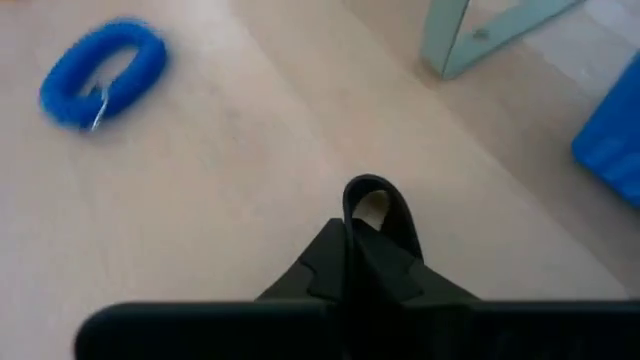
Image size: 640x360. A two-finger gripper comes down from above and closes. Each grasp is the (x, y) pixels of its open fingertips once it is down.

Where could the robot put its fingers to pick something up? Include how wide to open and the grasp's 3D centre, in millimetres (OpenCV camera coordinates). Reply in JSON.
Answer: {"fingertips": [[57, 137], [153, 20]], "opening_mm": 72, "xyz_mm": [-98, -48, 150]}

